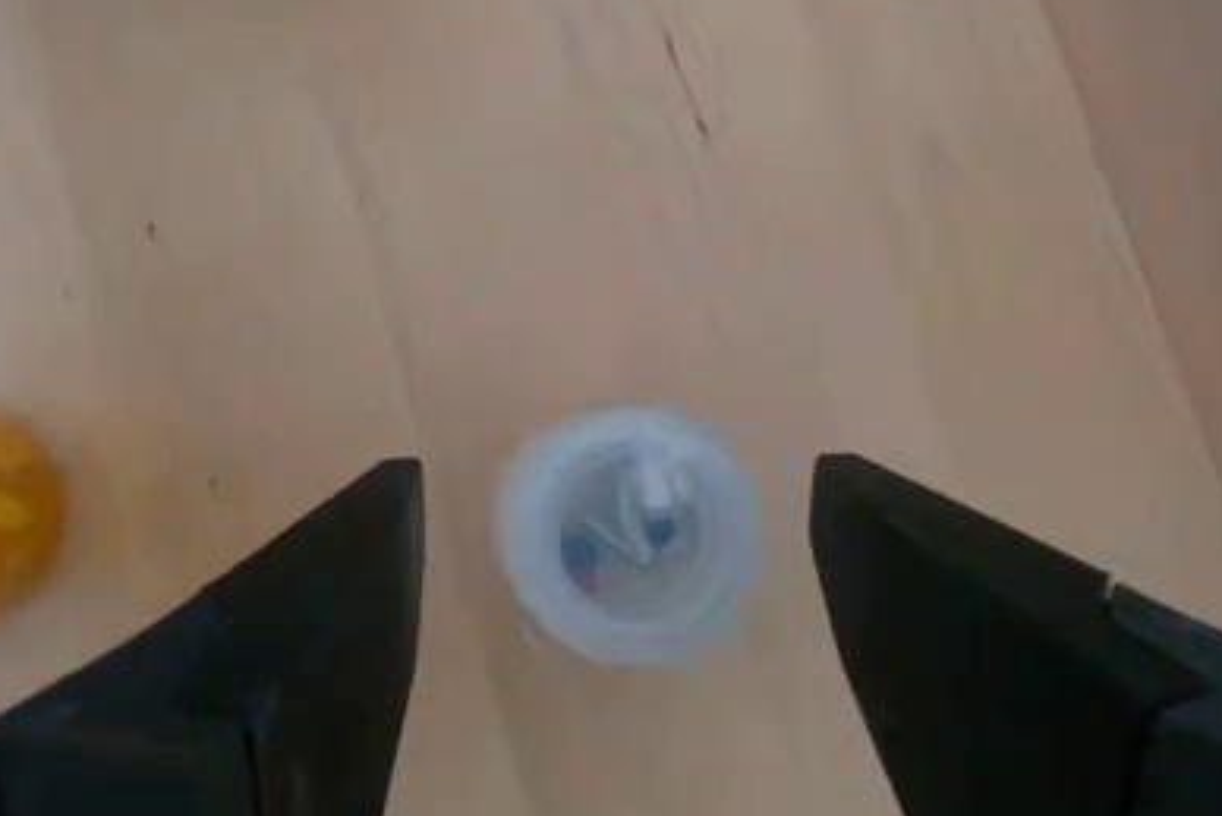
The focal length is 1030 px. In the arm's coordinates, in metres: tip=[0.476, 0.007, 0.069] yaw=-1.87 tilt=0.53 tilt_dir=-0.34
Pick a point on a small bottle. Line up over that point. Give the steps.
Small bottle: pixel (631, 502)
Spot straight below the gripper: (617, 510)
Offset right in the picture ~ 0.002 m
Offset up in the picture ~ 0.001 m
Picture right, in the arm's axes = (cos(yaw), sin(yaw)) = (cos(-1.87), sin(-1.87)) = (-0.295, -0.956)
Picture up, in the arm's axes = (-sin(yaw), cos(yaw)) = (0.956, -0.295)
Move = offset right * picture right + offset up * picture up = 0.002 * (-0.295, -0.956) + 0.001 * (0.956, -0.295) = (0.000, -0.002) m
New position = tip + move = (0.476, 0.007) + (0.000, -0.002) = (0.476, 0.005) m
Distance to move = sqrt(0.000**2 + (-0.002)**2) = 0.002 m
Lined up before the move (within 0.02 m)? 0.002 < 0.02, so yes
